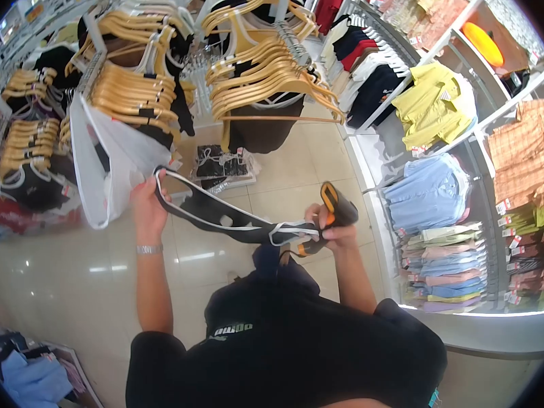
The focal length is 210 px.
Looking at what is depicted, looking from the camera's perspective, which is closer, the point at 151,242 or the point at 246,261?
the point at 151,242

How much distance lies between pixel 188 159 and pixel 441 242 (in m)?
1.67

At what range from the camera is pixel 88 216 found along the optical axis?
1.245 ft

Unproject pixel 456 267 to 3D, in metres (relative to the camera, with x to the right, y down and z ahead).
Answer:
(1.037, 0.355, 0.780)

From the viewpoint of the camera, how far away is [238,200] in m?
1.43

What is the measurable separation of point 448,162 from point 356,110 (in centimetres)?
86.8

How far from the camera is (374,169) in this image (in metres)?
1.54

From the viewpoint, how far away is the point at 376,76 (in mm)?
1119

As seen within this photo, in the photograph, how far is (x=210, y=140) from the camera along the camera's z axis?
4.798ft

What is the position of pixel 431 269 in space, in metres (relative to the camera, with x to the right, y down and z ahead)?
(0.958, 0.389, 0.930)

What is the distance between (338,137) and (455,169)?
103.7cm

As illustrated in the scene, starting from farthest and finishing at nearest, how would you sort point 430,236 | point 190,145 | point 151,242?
point 190,145 > point 430,236 > point 151,242

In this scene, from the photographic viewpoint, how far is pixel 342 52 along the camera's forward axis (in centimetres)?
124.6

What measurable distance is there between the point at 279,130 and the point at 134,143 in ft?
1.80

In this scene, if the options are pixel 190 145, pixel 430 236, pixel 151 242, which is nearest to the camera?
pixel 151 242

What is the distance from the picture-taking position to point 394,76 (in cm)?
101.7

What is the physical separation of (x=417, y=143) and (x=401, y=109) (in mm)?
269

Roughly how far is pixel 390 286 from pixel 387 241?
0.38 m

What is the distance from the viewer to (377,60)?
1.05m

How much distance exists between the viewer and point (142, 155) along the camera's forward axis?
0.51 metres

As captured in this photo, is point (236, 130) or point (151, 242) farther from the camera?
point (236, 130)

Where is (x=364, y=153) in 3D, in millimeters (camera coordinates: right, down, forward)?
(772, -421, 1592)
